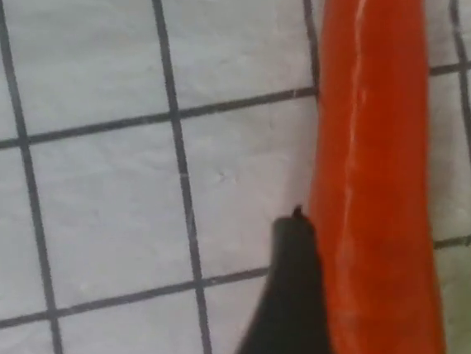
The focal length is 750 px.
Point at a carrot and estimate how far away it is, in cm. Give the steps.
Position in the image: (368, 212)
Edges: (320, 120), (426, 114)
Apparent size = sqrt((426 - 320)**2 + (120 - 114)**2) = 106 px
Physical size ~ 2.8 cm
Depth = focal length * physical size / apparent size = 750 * 2.8 / 106 = 19.8 cm
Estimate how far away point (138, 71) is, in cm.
21.1
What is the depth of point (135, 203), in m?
0.213
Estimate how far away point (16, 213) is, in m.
0.209
